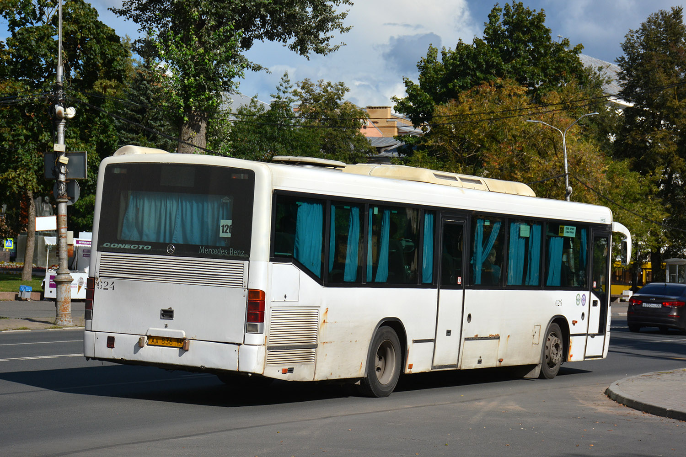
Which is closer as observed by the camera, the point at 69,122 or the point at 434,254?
the point at 434,254

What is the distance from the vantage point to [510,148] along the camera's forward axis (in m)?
50.6

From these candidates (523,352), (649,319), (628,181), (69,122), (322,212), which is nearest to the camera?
(322,212)

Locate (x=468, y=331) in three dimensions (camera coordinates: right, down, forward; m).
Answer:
(1.79, 1.47, 12.73)

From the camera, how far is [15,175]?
134 feet

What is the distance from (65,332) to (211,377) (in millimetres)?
10150

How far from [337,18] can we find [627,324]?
54.6 feet

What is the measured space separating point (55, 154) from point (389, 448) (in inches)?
670

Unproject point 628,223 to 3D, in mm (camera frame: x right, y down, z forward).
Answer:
(18017, -332, 56125)

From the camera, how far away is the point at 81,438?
25.6 ft

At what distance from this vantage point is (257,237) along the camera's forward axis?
962cm

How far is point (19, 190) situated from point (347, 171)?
33.2 m

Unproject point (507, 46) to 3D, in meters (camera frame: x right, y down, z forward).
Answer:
(11.29, -12.48, 60.94)

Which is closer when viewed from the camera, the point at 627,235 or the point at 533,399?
the point at 533,399

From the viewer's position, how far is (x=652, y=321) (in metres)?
29.6

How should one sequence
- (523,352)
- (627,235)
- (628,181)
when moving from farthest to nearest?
(628,181) > (627,235) > (523,352)

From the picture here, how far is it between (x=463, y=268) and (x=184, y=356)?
4.68 m

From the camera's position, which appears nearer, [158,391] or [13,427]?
[13,427]

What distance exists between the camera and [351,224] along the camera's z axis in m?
10.9

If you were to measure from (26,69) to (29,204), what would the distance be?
7227mm

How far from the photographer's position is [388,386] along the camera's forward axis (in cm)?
1141

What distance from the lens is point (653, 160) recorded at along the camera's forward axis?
225 ft

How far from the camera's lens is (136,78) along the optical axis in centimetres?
5166
